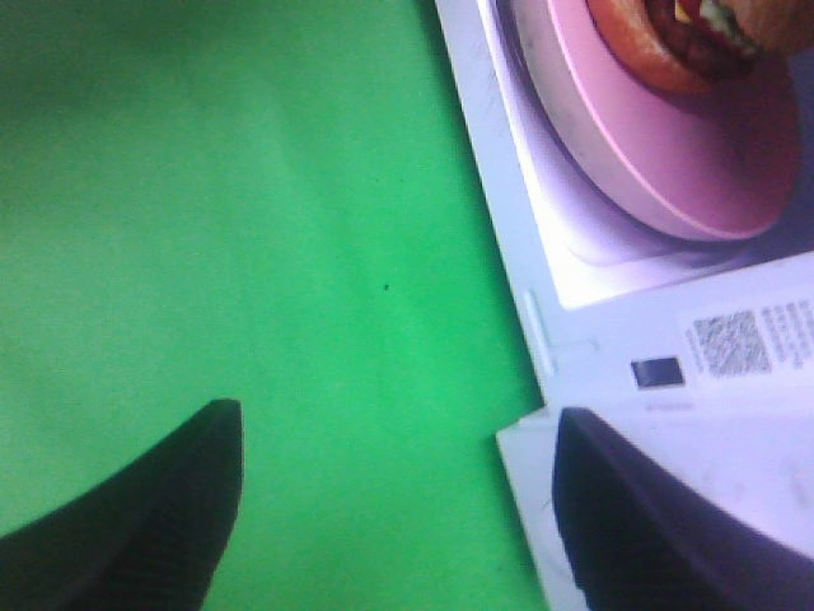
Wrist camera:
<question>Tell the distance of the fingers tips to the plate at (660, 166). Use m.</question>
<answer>It's 0.242m.</answer>
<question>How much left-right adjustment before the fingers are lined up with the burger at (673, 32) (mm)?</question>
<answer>Just about 128mm right.</answer>
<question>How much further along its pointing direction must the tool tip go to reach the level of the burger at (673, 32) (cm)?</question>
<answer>Around 21.6cm to go.</answer>
